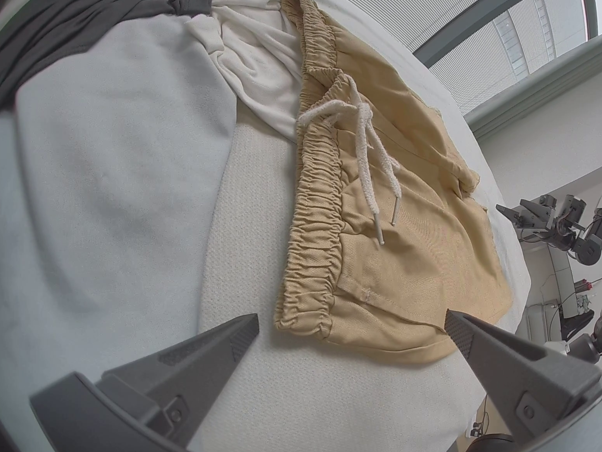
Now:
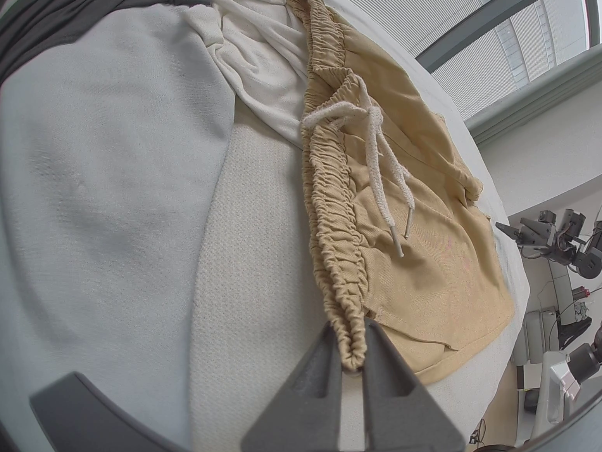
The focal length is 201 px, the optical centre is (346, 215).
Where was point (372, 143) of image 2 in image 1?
[361, 135]
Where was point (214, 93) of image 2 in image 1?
[218, 96]
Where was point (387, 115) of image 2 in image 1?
[379, 110]
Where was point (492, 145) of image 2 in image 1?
[492, 139]
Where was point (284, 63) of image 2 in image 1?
[280, 66]
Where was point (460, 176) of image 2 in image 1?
[453, 168]
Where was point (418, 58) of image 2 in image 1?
[415, 52]
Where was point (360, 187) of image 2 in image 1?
[352, 178]
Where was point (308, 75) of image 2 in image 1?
[303, 76]
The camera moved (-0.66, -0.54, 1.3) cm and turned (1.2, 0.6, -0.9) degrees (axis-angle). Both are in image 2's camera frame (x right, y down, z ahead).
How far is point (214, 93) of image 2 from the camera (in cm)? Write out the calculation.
Same point in image 1: (218, 96)
Lens distortion: too large to triangulate
Estimated depth ≈ 8.9 cm
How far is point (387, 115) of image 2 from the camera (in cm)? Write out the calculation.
Same point in image 1: (379, 110)
Lens distortion: too large to triangulate
Estimated depth ≈ 17.9 cm
